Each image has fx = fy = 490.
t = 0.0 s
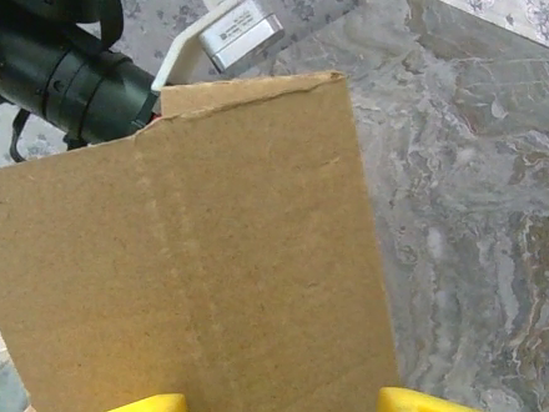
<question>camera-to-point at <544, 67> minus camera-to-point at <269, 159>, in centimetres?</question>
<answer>43.8 cm</answer>
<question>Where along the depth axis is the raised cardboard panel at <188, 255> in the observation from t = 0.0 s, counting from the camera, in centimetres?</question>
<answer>8.3 cm</answer>
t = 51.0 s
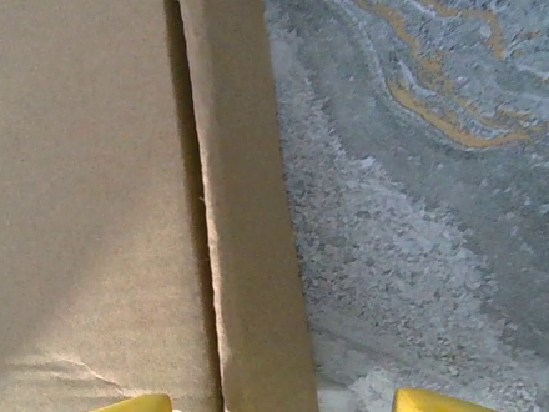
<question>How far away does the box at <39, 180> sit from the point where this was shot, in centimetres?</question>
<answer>12.7 cm</answer>
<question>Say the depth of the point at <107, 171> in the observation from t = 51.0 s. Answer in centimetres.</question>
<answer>11.6 cm</answer>
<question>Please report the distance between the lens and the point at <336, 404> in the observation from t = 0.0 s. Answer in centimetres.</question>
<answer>9.9 cm</answer>
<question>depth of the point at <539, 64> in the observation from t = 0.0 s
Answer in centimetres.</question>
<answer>53.4 cm</answer>
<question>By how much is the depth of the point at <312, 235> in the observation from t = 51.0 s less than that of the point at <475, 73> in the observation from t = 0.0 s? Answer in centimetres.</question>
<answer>43.2 cm</answer>
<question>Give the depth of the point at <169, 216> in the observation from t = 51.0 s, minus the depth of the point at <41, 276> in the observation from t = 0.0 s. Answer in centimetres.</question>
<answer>2.8 cm</answer>
